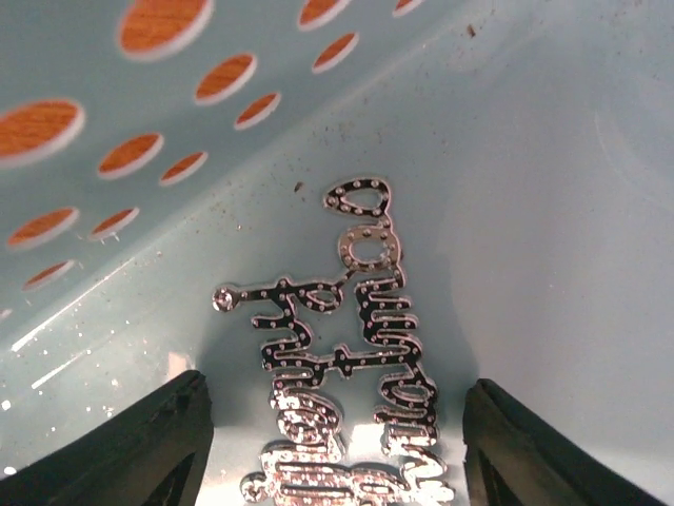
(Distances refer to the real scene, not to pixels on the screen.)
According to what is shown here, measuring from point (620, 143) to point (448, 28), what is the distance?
44 mm

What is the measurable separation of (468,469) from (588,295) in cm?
4.8

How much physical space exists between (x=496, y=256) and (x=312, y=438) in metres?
0.060

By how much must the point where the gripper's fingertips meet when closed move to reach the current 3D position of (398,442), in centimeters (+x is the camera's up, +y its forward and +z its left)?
(-1.3, 0.3, -1.3)

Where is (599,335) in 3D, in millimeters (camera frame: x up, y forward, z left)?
(-19, 94, -61)

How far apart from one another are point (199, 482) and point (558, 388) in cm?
8.5

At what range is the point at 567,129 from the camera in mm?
85

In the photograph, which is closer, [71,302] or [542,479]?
[542,479]

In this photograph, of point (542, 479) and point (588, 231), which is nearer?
point (542, 479)

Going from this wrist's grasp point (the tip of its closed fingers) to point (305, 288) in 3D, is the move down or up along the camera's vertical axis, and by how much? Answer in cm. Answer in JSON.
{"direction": "up", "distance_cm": 2.4}

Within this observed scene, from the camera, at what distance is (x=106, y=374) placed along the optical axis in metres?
0.094

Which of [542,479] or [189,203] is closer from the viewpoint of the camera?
[542,479]

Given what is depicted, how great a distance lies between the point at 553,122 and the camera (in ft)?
0.279

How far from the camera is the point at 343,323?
9.3cm

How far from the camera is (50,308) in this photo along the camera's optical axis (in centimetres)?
8.9

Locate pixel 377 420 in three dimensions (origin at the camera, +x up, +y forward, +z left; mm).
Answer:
(-40, 97, -10)

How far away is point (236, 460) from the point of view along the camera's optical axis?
0.099 meters

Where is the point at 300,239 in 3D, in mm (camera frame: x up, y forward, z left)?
(2, 89, 8)

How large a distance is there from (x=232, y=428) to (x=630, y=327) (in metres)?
0.096

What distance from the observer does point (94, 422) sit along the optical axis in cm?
9.7

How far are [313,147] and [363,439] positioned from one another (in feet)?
0.225

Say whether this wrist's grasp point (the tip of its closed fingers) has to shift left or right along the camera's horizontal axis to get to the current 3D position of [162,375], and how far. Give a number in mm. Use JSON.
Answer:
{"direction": "left", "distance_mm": 42}

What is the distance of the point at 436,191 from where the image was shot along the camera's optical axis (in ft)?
0.287

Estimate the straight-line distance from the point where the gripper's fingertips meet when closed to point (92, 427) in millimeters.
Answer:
60

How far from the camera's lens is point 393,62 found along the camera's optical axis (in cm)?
8.2
